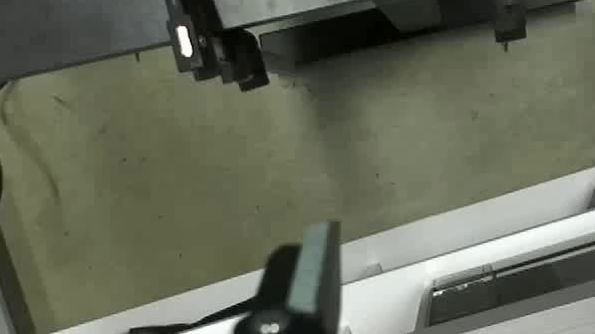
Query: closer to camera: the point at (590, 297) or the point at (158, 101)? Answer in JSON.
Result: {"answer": "point at (590, 297)"}
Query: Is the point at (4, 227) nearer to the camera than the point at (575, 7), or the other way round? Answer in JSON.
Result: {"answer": "point at (575, 7)"}
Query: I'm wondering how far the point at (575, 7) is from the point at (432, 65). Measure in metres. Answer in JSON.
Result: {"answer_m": 0.31}
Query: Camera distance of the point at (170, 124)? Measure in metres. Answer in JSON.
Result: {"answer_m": 1.66}
